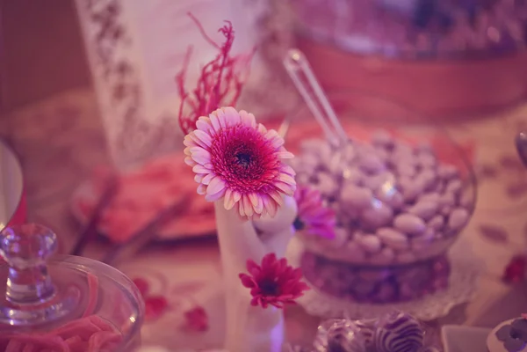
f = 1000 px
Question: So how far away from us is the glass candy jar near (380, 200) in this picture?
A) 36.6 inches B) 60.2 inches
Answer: A)

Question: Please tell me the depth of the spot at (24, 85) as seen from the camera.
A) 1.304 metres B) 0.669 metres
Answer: A)

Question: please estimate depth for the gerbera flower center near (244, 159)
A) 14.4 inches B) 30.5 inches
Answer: B)

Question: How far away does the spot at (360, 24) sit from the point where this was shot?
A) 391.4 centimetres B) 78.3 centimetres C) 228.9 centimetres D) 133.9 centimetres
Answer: D)

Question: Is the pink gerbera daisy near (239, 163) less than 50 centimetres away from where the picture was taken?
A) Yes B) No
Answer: B)

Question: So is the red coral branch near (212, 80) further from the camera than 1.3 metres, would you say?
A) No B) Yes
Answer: A)

